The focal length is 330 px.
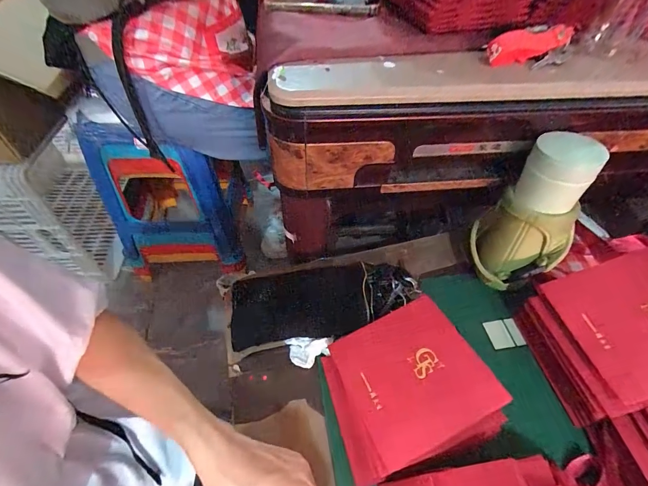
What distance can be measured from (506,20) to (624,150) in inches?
8.73

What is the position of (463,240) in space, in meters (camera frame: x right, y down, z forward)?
(0.224, -0.004, 0.537)

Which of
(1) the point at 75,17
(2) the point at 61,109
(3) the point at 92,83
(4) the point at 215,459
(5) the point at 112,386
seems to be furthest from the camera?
(2) the point at 61,109

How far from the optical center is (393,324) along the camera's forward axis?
0.394 metres

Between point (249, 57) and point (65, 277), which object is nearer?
point (65, 277)

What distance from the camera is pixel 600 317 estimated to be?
36.9 cm

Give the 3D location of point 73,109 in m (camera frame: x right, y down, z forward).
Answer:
(-0.528, -0.282, 0.701)

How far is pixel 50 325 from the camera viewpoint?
28.7cm

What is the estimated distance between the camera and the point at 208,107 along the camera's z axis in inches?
24.99

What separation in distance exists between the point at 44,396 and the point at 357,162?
38.6 centimetres

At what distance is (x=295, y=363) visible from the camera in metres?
0.425

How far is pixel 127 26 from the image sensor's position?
54.6 cm

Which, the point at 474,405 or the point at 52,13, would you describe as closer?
the point at 474,405

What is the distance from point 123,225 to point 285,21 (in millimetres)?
724

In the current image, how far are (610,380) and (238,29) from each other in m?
0.738

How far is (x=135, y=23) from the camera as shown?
0.541 m

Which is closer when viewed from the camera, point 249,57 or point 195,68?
point 195,68

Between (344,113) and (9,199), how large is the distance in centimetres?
87.2

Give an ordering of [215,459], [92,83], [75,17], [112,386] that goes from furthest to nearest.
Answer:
[92,83], [75,17], [112,386], [215,459]

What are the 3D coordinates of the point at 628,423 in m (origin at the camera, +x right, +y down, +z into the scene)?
(0.302, 0.179, 0.332)

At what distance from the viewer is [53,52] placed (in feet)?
2.033

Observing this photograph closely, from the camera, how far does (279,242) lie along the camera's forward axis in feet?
3.512

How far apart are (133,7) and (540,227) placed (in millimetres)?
656
